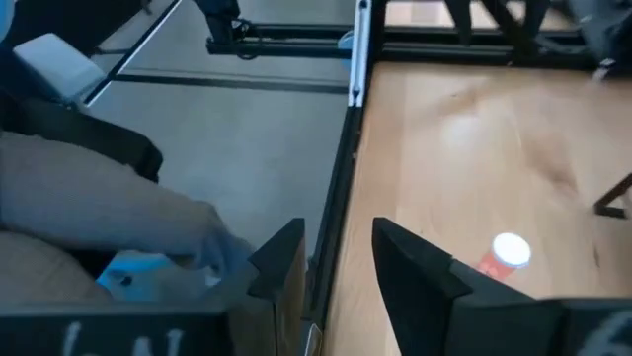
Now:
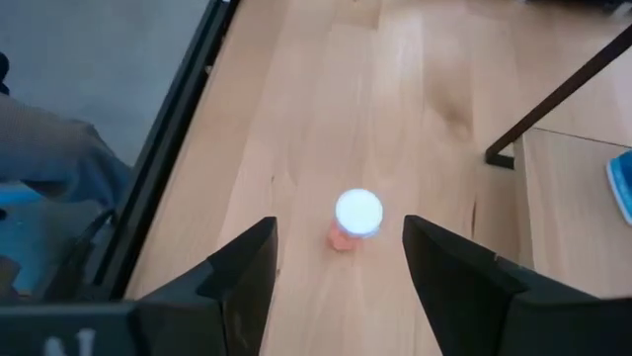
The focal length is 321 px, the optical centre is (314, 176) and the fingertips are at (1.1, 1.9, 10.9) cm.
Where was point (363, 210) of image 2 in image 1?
[515, 247]
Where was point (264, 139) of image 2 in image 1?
[409, 205]
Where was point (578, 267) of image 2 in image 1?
out of view
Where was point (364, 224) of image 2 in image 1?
[518, 257]
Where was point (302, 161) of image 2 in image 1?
[441, 219]
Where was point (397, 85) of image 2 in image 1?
[503, 158]
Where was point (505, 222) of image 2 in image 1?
[628, 262]
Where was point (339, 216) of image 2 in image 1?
[495, 250]
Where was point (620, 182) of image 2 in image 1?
out of view
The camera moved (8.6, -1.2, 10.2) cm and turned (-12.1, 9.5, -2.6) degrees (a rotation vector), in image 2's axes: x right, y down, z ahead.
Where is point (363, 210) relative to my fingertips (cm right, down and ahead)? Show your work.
Match in image 1: (515, 247)
Lens distortion: small
With the camera's turn undone = (515, 247) rotated by (12.1, -9.5, 2.6) degrees = (442, 182)
Disparity in x = 442 - 363 = 79 px
Pixels from centre = 442 - 314 = 128 px
Depth = (focal length * move right - pixels from centre * move ahead) / disparity = (321 * 8.6 - 128 * 10.2) / 79 = (2760.6 - 1305.6) / 79 = 1455 / 79 = 18.4 cm
Right of the camera = (x - centre x) * depth / focal length = (363 - 314) * 18.4 / 321 = 2.8 cm
Down from the camera = (y - centre y) * depth / focal length = (210 - 176) * 18.4 / 321 = 1.9 cm
From the fingertips = (right, down, depth) - fingertips = (2.8, 1.9, 18.4) - (1.1, 1.9, 10.9) = (1.7, 0.0, 7.5) cm
Between the fingers? no
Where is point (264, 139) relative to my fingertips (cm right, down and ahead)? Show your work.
Match in image 1: (409, 205)
Lens distortion: small
With the camera's turn undone = (409, 205) rotated by (12.1, -9.5, 2.6) degrees = (353, 140)
Disparity in x = 353 - 264 = 89 px
Pixels from centre = 353 - 314 = 39 px
Depth = (focal length * move right - pixels from centre * move ahead) / disparity = (321 * 8.6 - 39 * 10.2) / 89 = (2760.6 - 397.8) / 89 = 2362.8 / 89 = 26.5 cm
Right of the camera = (x - centre x) * depth / focal length = (264 - 314) * 26.5 / 321 = -4.1 cm
Down from the camera = (y - centre y) * depth / focal length = (139 - 176) * 26.5 / 321 = -3.1 cm
From the fingertips = (right, down, depth) - fingertips = (-4.1, -3.1, 26.5) - (1.1, 1.9, 10.9) = (-5.2, -5.0, 15.6) cm
Between the fingers? no
